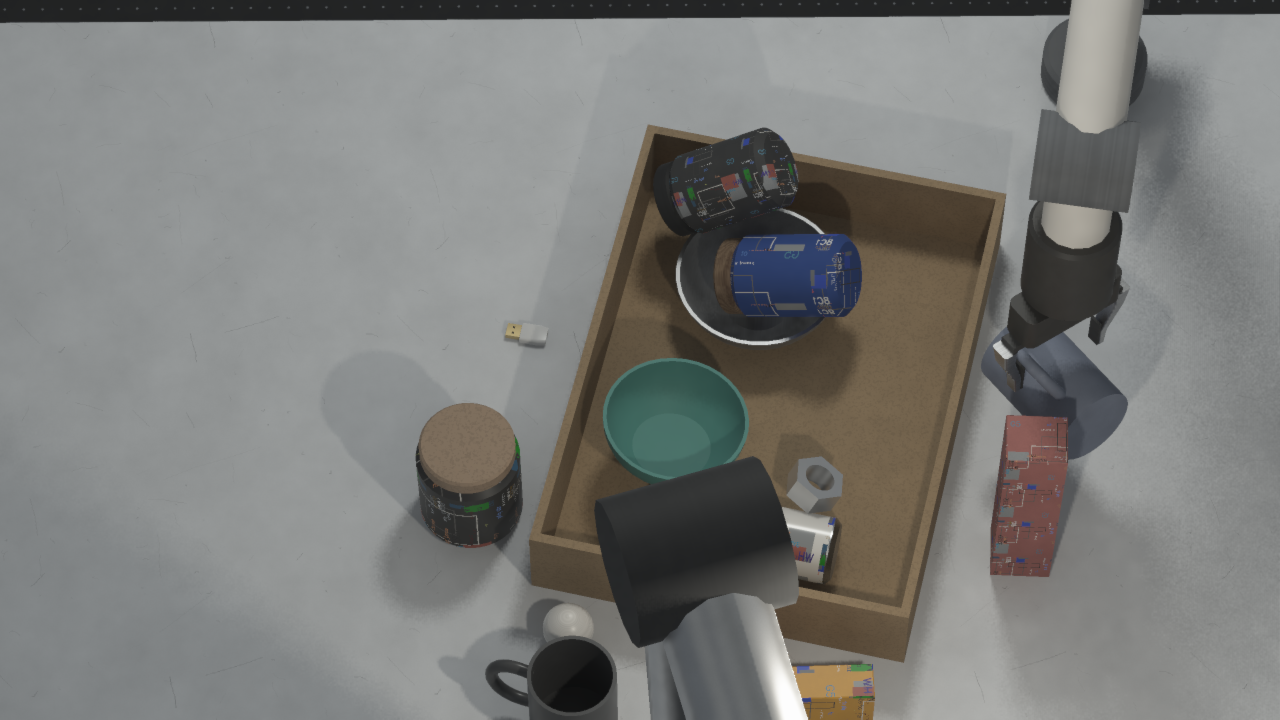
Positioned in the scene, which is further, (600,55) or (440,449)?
(600,55)

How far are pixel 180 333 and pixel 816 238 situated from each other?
20.87 inches

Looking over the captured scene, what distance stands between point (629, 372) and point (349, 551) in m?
0.26

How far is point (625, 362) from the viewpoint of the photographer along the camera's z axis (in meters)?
3.39

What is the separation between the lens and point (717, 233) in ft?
11.20

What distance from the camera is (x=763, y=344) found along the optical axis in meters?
3.34

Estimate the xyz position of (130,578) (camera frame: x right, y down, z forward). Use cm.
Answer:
(-40.3, 17.3, 329.0)

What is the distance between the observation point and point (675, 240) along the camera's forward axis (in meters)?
3.45

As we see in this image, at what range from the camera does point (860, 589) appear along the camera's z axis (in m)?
3.28

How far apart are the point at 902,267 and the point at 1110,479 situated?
10.09 inches

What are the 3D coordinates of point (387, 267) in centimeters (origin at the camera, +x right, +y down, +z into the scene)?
(-20.9, -7.7, 344.0)

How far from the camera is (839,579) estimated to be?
10.770 ft

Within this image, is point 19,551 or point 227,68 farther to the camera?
point 227,68

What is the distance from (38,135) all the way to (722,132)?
577 mm

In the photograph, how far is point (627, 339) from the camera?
339.9cm

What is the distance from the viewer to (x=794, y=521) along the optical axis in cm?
325.0

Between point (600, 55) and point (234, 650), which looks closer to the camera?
point (234, 650)

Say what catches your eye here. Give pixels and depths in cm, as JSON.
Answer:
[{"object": "box", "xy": [1028, 495], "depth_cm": 317.5}, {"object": "jar", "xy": [788, 275], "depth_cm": 331.3}]
